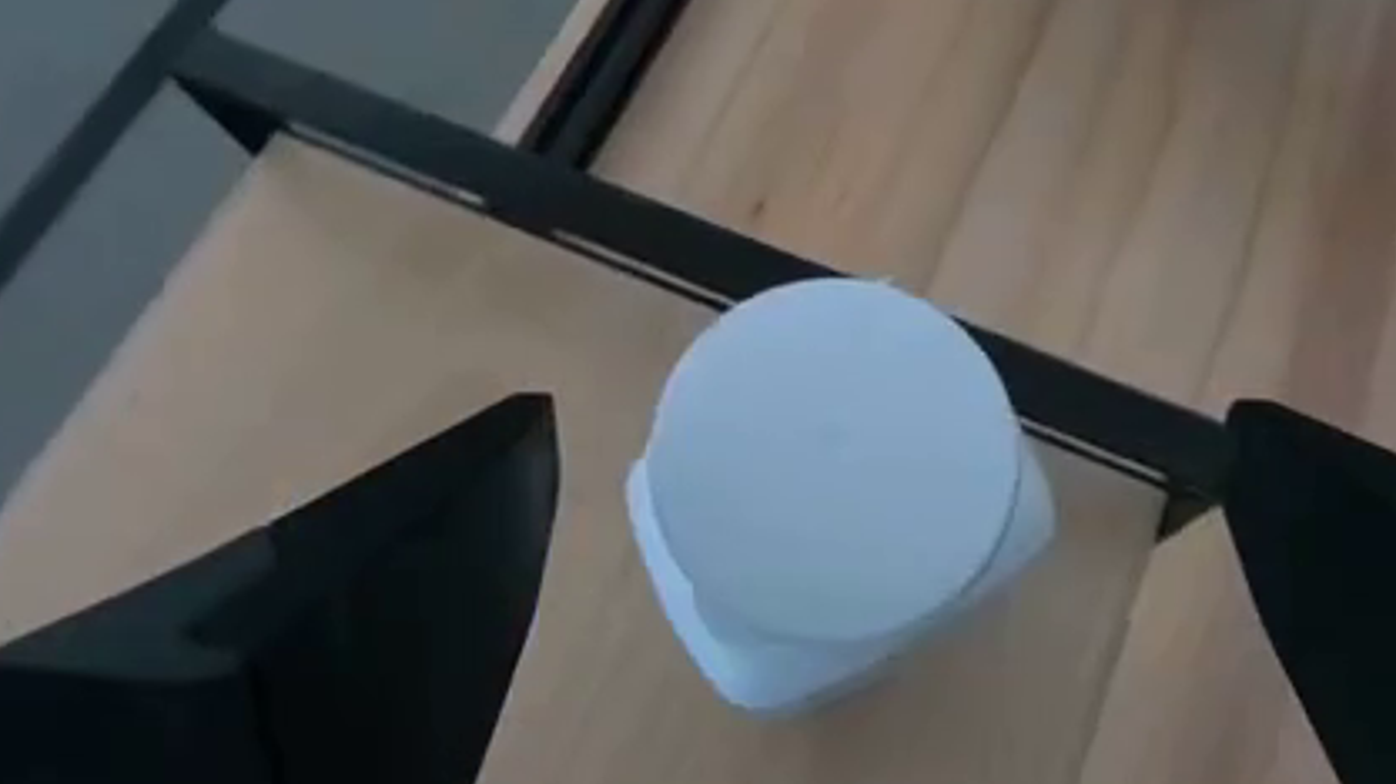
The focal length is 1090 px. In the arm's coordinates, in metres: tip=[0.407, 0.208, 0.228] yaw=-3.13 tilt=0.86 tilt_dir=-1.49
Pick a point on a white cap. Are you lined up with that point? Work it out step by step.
White cap: pixel (831, 457)
Spot straight below the gripper: (914, 460)
Offset right in the image ~ -0.008 m
Offset up in the image ~ 0.000 m
Image right, in the arm's axes = (cos(yaw), sin(yaw)) = (cos(-3.13), sin(-3.13)) = (-1.000, -0.012)
Image up, in the arm's axes = (-sin(yaw), cos(yaw)) = (0.012, -1.000)
Move = offset right * image right + offset up * image up = -0.008 * (-1.000, -0.012) + 0.000 * (0.012, -1.000) = (0.008, 0.000) m
New position = tip + move = (0.407, 0.208) + (0.008, 0.000) = (0.415, 0.208) m
Length of the move = sqrt(0.008**2 + 0.000**2) = 0.008 m
Lined up (within 0.02 m)? 0.008 < 0.02, so yes
